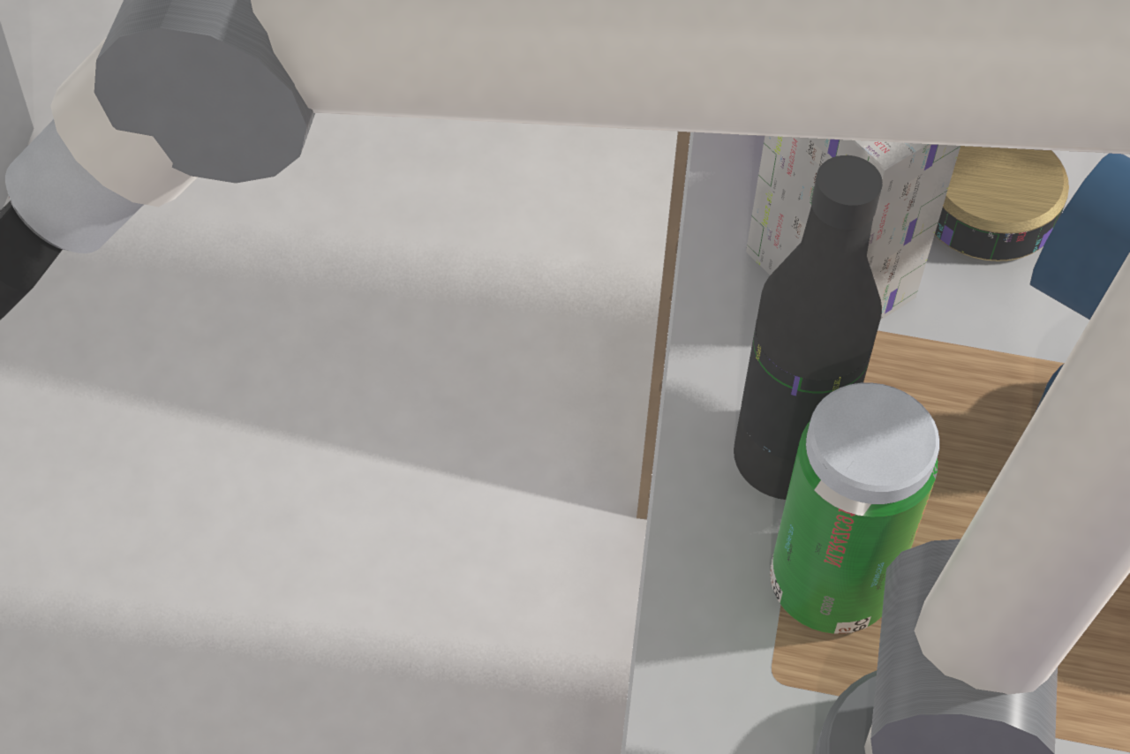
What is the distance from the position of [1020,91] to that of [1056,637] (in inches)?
11.04

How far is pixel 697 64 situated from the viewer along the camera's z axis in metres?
0.56

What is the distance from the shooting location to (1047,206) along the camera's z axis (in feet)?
3.56

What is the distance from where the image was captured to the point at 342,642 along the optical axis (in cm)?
193.2

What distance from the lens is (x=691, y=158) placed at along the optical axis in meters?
1.15

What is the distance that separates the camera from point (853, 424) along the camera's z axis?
2.830 feet

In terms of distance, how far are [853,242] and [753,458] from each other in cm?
18.1

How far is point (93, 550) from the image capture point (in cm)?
198.8

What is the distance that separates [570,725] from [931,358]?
3.023 feet

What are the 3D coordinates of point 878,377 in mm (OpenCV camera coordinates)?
(180, 0, 1056)

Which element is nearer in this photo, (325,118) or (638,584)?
(638,584)

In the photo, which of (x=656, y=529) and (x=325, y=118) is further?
(x=325, y=118)

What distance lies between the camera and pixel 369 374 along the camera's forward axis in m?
2.13

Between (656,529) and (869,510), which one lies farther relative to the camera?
(656,529)

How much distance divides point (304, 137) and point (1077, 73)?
0.915 ft

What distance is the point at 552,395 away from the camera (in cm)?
211.7

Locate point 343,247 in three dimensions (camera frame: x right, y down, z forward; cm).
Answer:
(-26.8, -15.7, 223.3)
